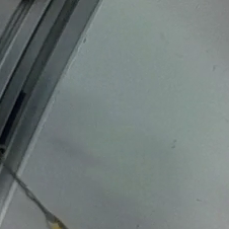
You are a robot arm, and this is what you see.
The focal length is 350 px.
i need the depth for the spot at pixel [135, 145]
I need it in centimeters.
About 28.2 centimeters from the camera.
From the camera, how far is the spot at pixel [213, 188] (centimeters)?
It's about 31.3 centimeters away.
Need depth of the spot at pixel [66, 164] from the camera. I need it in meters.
Depth: 0.256 meters.
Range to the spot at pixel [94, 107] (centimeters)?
Its depth is about 27.1 centimeters.
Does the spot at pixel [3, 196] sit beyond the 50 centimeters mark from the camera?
no
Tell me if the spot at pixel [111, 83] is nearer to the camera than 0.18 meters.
no
